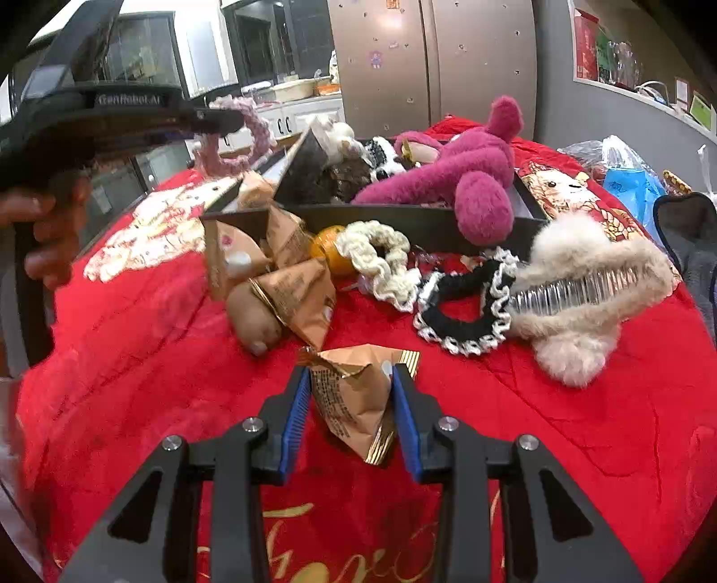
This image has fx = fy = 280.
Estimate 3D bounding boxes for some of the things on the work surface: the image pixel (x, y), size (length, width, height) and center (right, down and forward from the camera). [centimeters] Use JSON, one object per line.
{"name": "black white scrunchie", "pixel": [497, 274], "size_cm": [5.9, 5.2, 3.9], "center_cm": [6.2, 0.2, 15.0]}
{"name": "brown egg-shaped object", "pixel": [254, 324], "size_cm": [4.0, 2.5, 2.5], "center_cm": [-6.5, 2.0, 16.0]}

